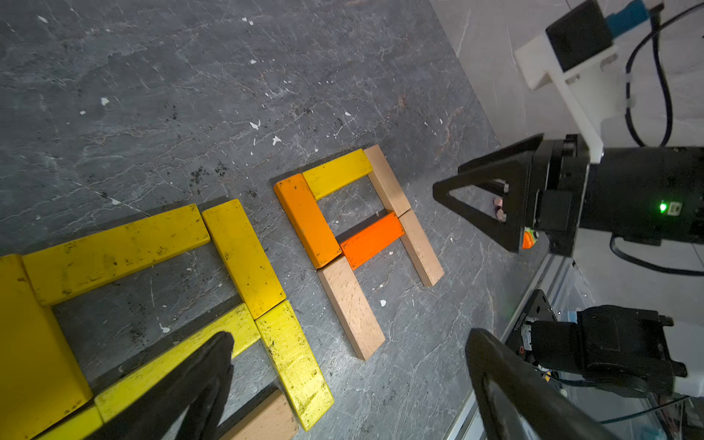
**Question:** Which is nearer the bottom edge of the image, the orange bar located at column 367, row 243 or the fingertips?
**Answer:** The fingertips.

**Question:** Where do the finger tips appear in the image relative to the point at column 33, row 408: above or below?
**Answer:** Above.

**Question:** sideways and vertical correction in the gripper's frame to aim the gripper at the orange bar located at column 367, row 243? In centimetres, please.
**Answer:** Right by 1.9 cm / down by 6.3 cm.

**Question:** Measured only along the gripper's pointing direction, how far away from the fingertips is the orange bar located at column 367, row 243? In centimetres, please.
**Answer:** 16.2 cm.

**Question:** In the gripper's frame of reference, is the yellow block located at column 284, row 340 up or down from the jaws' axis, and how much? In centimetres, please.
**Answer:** Down by 8.9 cm.

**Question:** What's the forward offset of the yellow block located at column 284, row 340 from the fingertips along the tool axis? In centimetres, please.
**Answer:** 7.0 cm.

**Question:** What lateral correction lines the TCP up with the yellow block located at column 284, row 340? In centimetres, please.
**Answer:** Left by 5.3 cm.

